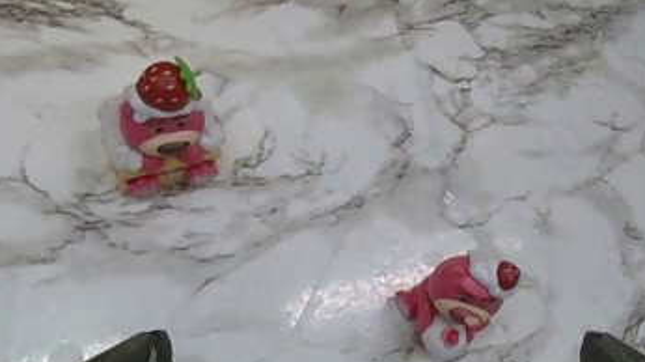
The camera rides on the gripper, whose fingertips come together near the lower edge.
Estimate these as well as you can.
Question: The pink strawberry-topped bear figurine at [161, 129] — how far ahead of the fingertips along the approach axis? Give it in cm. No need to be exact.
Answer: 16 centimeters

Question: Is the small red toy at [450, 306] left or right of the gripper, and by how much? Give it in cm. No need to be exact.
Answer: 3 centimeters right

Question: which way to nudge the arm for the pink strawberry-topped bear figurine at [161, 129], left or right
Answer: Left

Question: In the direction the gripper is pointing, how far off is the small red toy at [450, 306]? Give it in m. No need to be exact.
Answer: 0.12 meters

